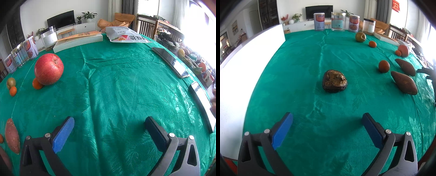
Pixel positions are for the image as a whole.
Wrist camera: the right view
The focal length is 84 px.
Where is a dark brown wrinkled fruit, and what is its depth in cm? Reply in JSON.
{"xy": [334, 83], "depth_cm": 12.4}
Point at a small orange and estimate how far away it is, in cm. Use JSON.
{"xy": [372, 44], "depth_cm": 26.0}
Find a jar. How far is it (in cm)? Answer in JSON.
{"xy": [338, 21], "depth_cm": 35.7}
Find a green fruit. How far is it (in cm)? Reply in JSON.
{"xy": [360, 36], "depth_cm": 27.1}
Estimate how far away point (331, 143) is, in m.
0.09
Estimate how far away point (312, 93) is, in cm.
13.7
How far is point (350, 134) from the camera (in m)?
0.10
